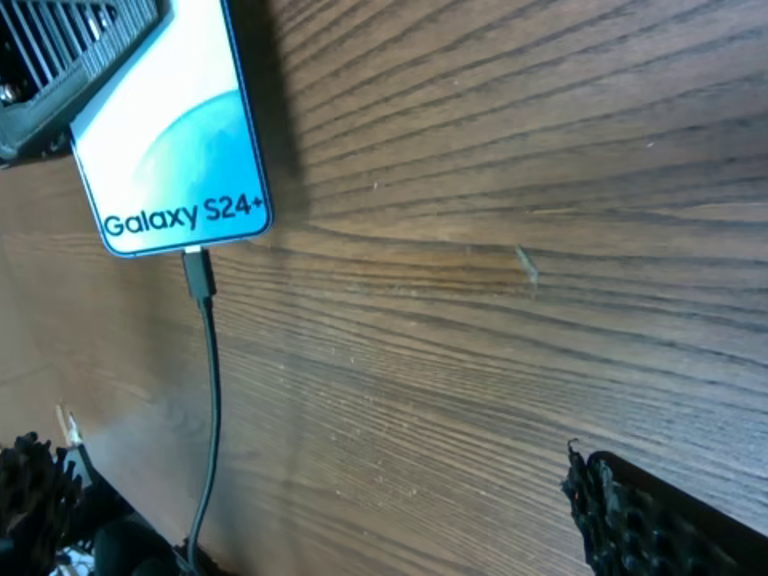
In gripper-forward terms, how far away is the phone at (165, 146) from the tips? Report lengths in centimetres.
approximately 13 cm

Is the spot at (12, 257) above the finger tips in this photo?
yes

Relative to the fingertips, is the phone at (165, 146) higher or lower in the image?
higher

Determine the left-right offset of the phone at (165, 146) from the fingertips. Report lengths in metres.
0.06 m to the left

